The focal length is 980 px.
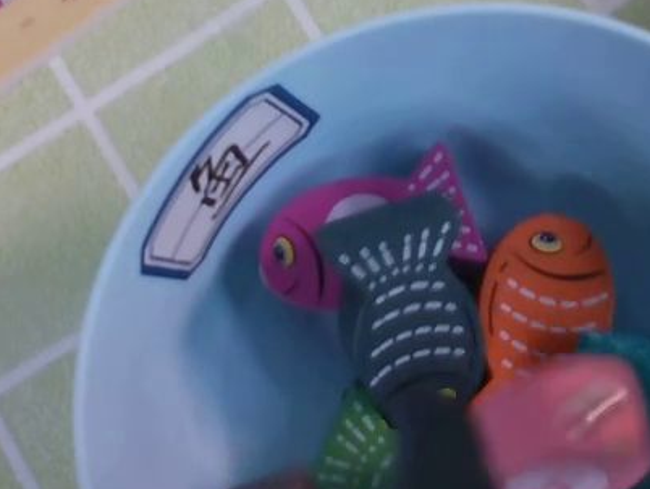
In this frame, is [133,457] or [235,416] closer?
[133,457]

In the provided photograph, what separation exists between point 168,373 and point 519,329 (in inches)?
2.44

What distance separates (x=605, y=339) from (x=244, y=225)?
67 millimetres

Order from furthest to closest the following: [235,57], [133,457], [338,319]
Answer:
[235,57], [338,319], [133,457]

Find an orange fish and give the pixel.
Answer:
(547,289)

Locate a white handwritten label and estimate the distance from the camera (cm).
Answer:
[225,178], 16.7 cm

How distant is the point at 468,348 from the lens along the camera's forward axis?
17.0cm

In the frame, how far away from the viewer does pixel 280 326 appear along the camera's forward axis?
192 millimetres

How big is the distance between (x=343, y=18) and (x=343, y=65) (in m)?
0.045

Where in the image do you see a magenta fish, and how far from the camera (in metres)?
(304,251), 0.180 metres

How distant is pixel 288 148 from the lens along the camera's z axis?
0.175 m

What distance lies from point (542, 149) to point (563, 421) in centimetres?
6.0

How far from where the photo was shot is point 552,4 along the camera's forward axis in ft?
0.655

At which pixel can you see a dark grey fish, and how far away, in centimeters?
(409, 306), 16.9 centimeters

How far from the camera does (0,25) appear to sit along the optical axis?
20.0cm

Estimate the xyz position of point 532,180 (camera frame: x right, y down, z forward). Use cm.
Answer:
(3.9, -1.2, 18.9)

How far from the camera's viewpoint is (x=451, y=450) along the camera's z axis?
0.096m

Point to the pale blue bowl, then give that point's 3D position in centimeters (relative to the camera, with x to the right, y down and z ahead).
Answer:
(225, 397), at (-1.9, 3.0, 18.9)

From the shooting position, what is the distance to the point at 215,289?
188 mm

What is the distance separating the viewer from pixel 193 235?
6.66 inches

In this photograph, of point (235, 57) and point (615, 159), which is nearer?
point (615, 159)

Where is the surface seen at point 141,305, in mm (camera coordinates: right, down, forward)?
(-30, 10, 161)
